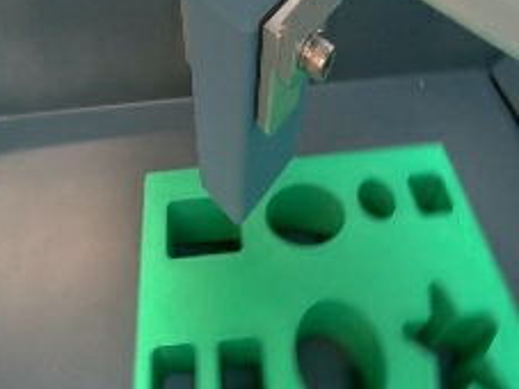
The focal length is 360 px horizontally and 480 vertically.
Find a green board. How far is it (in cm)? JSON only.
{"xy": [364, 298], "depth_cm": 21.8}
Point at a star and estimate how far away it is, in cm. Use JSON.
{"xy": [460, 344], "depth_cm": 23.0}
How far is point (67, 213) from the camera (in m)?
0.310
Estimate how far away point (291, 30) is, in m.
0.107
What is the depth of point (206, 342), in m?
0.209
